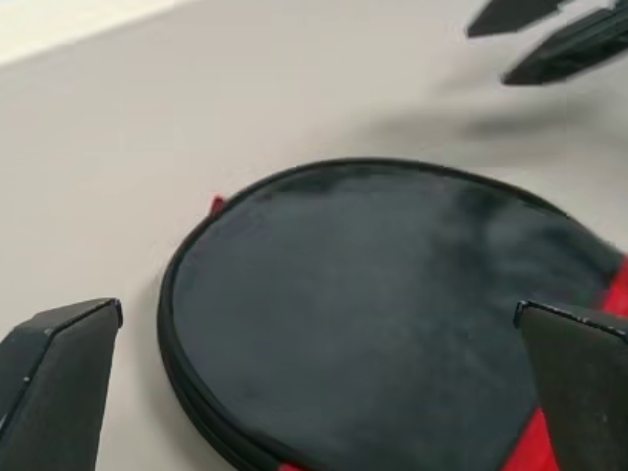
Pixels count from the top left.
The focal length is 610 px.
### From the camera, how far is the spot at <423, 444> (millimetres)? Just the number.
194

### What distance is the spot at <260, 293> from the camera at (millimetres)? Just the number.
249

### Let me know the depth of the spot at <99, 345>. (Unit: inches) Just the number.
3.5

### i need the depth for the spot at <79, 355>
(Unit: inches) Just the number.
3.1

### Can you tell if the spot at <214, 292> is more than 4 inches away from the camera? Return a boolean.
true

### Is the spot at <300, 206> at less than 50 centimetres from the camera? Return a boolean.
true

